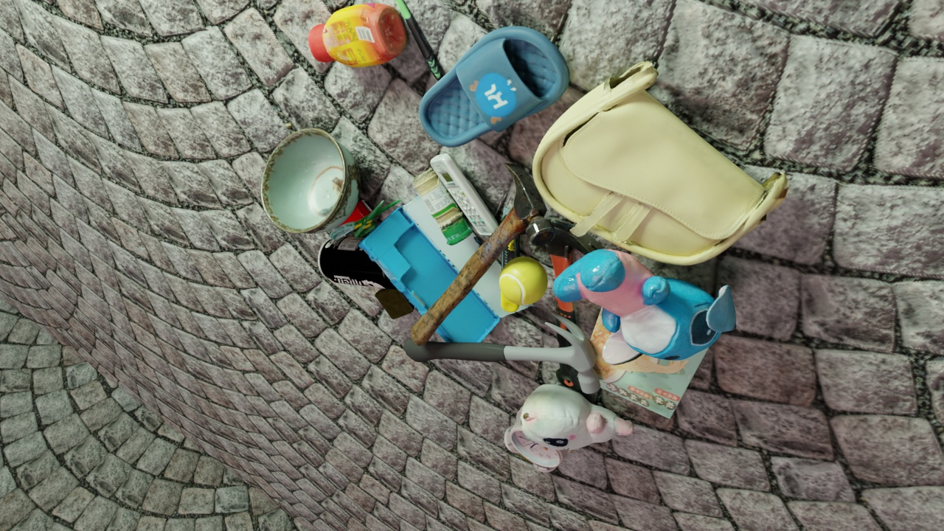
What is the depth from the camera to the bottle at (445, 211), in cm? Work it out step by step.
Opposite edges: (421, 173), (462, 240)
True span across the view ≈ 11.2 cm
Span in pixels = √((462 - 421)² + (240 - 173)²) = 79 px
Focal length ≈ 680 px
Distance = focal length × true span / span in pixels = 680 × 11.2 / 79 = 96.4 cm
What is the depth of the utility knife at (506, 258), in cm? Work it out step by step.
Opposite edges: (510, 241), (510, 313)
True span across the view ≈ 10.3 cm
Span in pixels = 313 - 241 = 72 px
Distance = focal length × true span / span in pixels = 680 × 10.3 / 72 = 97.3 cm
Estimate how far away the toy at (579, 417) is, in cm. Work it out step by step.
Opposite edges: (536, 389), (629, 435)
True span across the view ≈ 16.6 cm
Span in pixels = √((629 - 536)² + (435 - 389)²) = 104 px
Distance = focal length × true span / span in pixels = 680 × 16.6 / 104 = 108.5 cm
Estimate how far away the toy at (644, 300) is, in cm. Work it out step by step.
Opposite edges: (559, 275), (731, 330)
True span across the view ≈ 21.0 cm
Span in pixels = √((731 - 559)² + (330 - 275)²) = 181 px
Distance = focal length × true span / span in pixels = 680 × 21.0 / 181 = 78.9 cm
